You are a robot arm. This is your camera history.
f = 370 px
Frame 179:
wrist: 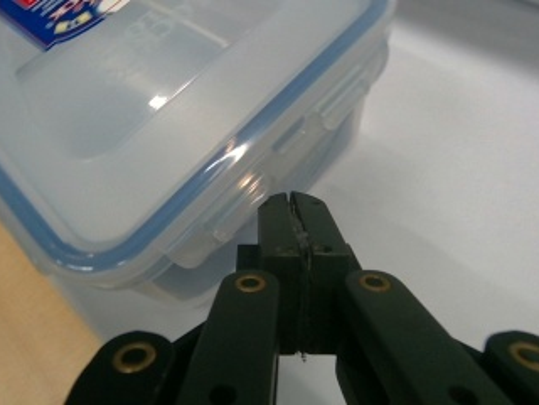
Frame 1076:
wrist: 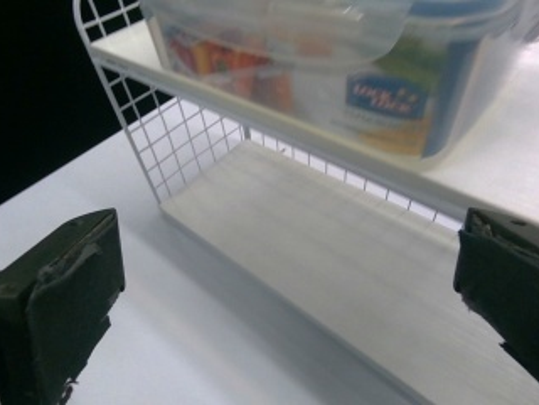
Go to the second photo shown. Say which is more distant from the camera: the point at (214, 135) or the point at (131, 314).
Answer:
The point at (214, 135).
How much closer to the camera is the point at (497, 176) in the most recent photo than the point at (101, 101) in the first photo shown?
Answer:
0.054 meters.
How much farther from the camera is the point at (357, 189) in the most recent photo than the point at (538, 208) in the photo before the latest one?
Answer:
0.260 meters.
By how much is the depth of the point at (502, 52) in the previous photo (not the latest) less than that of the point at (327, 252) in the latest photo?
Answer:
0.176 meters.
